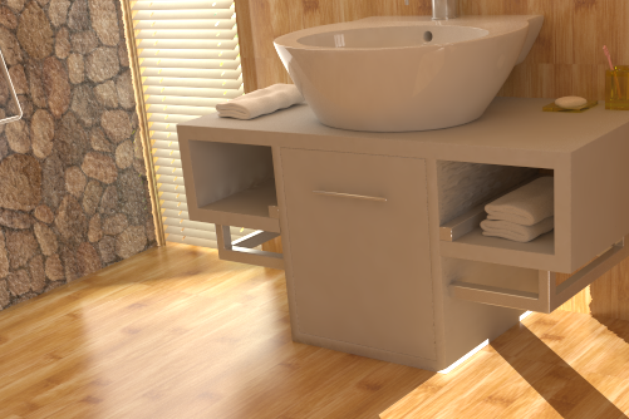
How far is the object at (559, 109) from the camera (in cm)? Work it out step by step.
Edges: (542, 107), (597, 106)
True span ≈ 13.3 cm
Span in the image = √((597 − 542)² + (107 − 106)²) = 55 px
Focal length ≈ 1110 px
Distance = focal length × true span ÷ span in the image = 1110 × 13.3 ÷ 55 = 268.4 cm
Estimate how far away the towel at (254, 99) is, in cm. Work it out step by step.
Edges: (220, 115), (299, 90)
True span ≈ 22.6 cm
Span in the image = √((299 − 220)² + (115 − 90)²) = 83 px
Distance = focal length × true span ÷ span in the image = 1110 × 22.6 ÷ 83 = 302.2 cm
